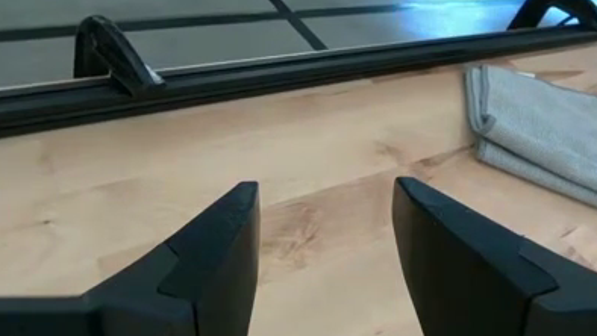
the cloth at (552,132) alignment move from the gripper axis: Right by 216 mm; down by 96 mm.
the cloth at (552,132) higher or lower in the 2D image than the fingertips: Higher.
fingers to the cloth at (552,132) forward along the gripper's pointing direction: 281 mm.
